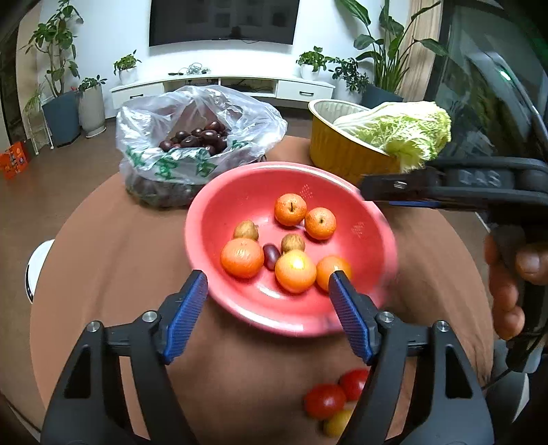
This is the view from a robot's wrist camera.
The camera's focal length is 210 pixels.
Q: In the robot's view, is the small fruit near 290,207 wider than 0.6 inches? Answer yes or no.
A: Yes.
Q: Taking the cabbage as the fixed target, in which direction, right or left, must the orange fruit near 242,257 travel within the frame?
A: right
Q: Horizontal direction for moving the small fruit near 290,207 to the cabbage? (left/right)
A: right
Q: With the gripper camera view in mind, would the orange fruit near 242,257 be wider than 0.7 inches? Answer yes or no.
A: Yes.
Q: When the cabbage is moved to the orange fruit near 242,257, is the motion up or down in the image?
A: down
